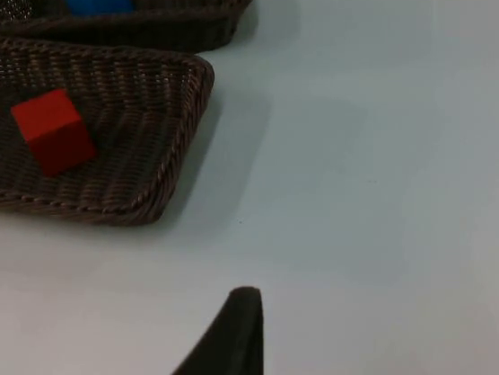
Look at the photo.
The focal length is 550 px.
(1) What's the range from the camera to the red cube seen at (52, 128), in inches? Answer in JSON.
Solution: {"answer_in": 18.6}
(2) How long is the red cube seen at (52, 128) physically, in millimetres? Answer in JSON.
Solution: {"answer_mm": 68}
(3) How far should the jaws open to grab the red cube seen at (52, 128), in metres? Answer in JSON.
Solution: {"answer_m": 0.048}
